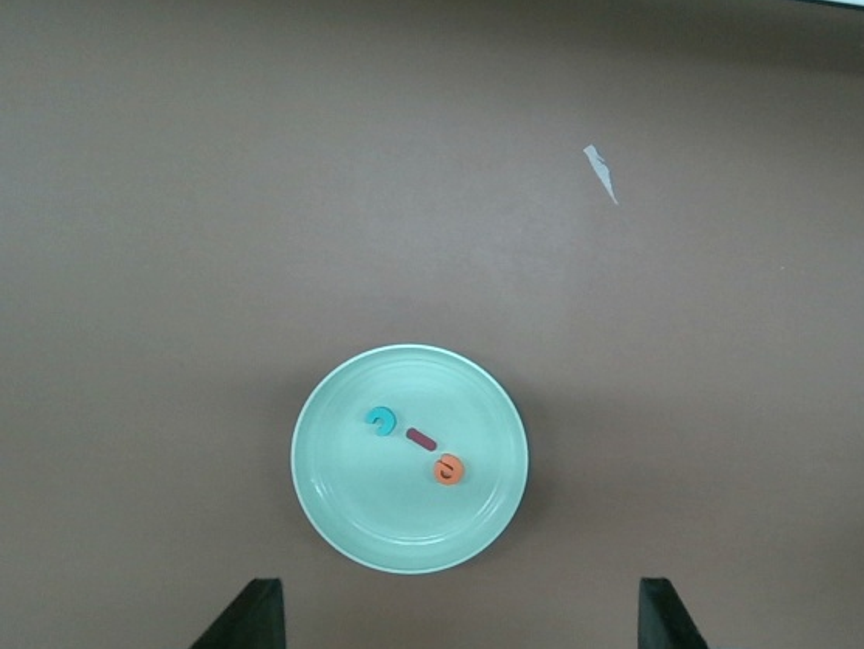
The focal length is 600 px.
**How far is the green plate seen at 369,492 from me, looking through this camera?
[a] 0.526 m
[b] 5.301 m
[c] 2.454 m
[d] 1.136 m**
a

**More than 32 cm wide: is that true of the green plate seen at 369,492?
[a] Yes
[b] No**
b

